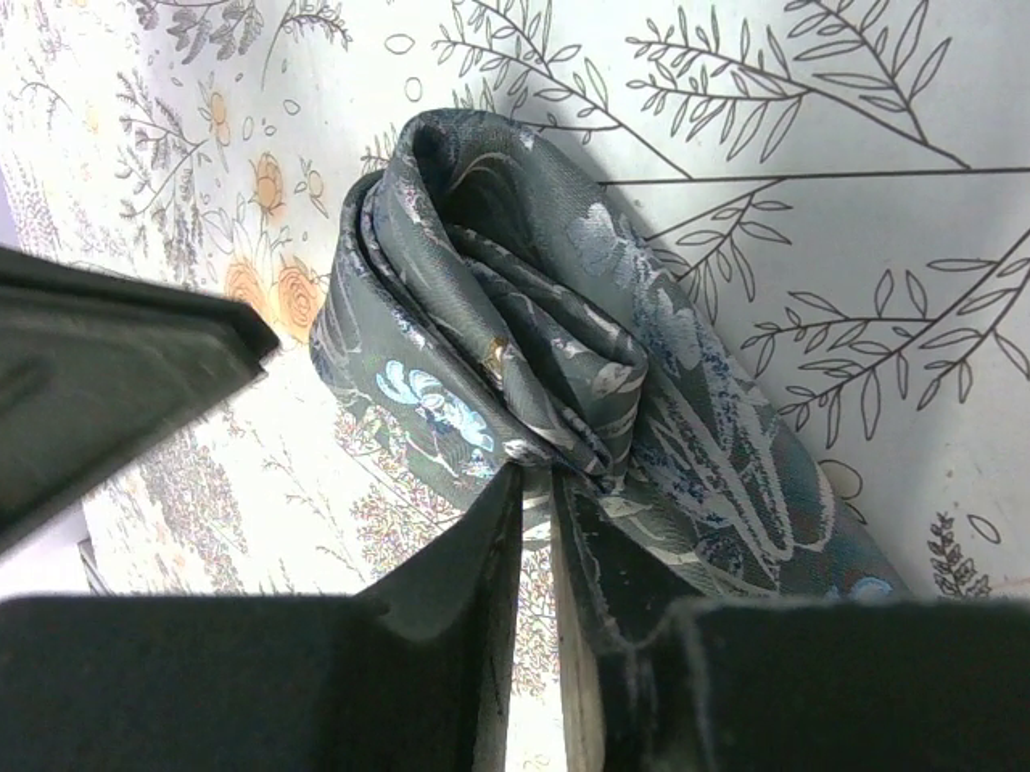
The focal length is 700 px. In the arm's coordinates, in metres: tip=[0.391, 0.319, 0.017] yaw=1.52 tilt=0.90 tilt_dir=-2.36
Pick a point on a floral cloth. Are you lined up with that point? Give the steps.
Floral cloth: at (908, 177)
Spot straight below the gripper: (538, 479)
Error right in the image ≈ 0.062 m
Error up in the image ≈ 0.062 m
Image right, in the arm's axes = (cos(yaw), sin(yaw)) = (cos(1.52), sin(1.52)) = (0.051, 0.999)
Image up, in the arm's axes = (-sin(yaw), cos(yaw)) = (-0.999, 0.051)
Move = error right × image right + error up × image up = 0.062 × (0.051, 0.999) + 0.062 × (-0.999, 0.051) = (-0.059, 0.065) m
Goal = tip + move = (0.391, 0.319) + (-0.059, 0.065) = (0.332, 0.384) m
Length of the move = √((-0.059)² + 0.065²) = 0.088 m
Lined up (within 0.02 m)? 0.088 ≥ 0.02, so no
